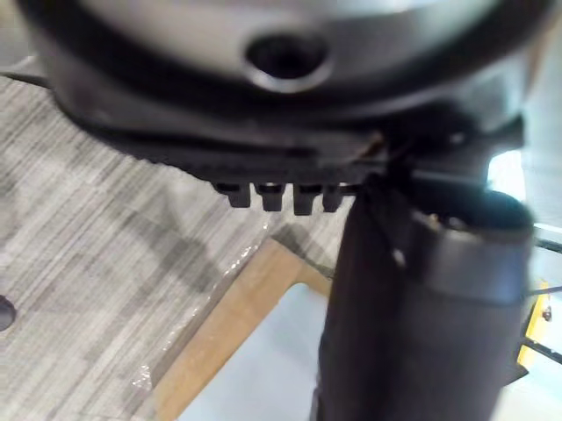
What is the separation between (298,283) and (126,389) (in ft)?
2.01

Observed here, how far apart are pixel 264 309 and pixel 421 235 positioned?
625 mm

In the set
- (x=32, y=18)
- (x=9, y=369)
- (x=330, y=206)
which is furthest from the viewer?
(x=9, y=369)

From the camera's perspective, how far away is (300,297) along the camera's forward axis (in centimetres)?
59.8

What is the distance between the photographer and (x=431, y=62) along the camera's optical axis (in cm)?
4.5

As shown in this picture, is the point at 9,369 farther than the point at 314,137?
Yes

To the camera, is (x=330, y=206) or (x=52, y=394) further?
(x=52, y=394)

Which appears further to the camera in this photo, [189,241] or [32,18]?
[189,241]

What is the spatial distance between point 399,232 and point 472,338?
0.078 ft

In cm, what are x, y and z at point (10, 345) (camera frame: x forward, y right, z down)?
(57.7, -64.1, 27.5)

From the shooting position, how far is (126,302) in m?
0.68

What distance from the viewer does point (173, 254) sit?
703 mm

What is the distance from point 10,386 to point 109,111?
93.5 centimetres

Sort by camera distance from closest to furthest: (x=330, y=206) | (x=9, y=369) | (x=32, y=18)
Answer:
1. (x=32, y=18)
2. (x=330, y=206)
3. (x=9, y=369)

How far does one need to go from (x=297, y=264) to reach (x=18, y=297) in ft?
2.06

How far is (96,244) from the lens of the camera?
0.61 m

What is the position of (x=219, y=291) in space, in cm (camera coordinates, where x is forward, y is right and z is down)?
(76.6, -21.3, 19.7)

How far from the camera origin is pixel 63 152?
0.54 m

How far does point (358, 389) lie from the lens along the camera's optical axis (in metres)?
0.06

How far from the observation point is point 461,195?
0.05 m

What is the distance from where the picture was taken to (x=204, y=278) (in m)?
0.78

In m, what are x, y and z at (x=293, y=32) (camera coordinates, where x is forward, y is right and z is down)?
(0.043, 0.000, -0.032)

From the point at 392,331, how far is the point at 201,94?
0.06m
